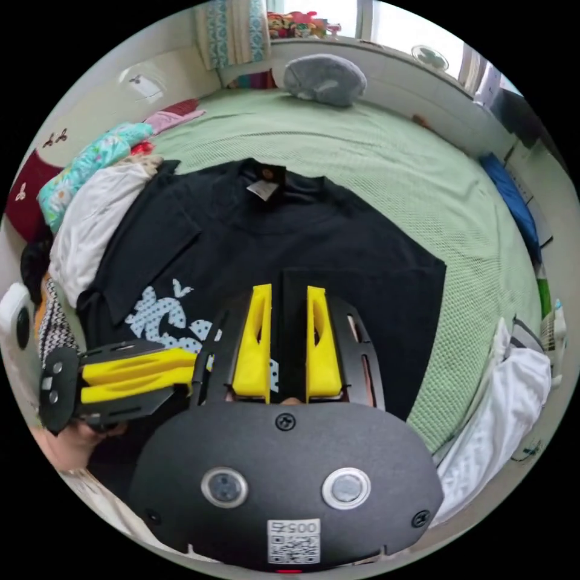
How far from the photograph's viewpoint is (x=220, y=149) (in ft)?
0.947

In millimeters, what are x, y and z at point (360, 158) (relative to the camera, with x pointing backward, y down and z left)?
(-269, -281, -144)

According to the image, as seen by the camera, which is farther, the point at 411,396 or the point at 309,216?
the point at 309,216

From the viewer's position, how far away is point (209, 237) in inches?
8.29

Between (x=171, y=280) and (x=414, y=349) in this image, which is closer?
(x=414, y=349)

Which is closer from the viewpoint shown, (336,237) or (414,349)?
(414,349)

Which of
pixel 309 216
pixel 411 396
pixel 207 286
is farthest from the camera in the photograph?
pixel 309 216

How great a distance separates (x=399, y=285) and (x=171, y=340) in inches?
11.04

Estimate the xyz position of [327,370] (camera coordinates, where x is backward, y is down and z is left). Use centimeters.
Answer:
(-6.7, 3.3, -1.5)

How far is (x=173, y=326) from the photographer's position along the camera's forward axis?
7.06 inches

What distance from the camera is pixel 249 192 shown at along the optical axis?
23.2 cm

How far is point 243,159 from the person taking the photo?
9.25 inches

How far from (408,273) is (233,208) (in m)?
0.253

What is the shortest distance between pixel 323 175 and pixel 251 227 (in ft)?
0.514

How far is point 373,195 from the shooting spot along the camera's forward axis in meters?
0.231

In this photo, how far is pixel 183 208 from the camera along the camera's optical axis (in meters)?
0.228

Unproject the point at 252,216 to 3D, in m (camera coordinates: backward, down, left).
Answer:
(-0.218, -0.107, 0.055)

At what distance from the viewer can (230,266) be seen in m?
0.198

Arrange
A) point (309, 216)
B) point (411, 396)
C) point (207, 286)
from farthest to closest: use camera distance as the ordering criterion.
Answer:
point (309, 216)
point (207, 286)
point (411, 396)

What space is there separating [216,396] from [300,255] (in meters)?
0.168

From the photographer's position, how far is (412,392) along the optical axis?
13.5 cm

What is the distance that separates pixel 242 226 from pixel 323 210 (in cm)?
11.4

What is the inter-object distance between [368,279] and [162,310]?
0.859ft
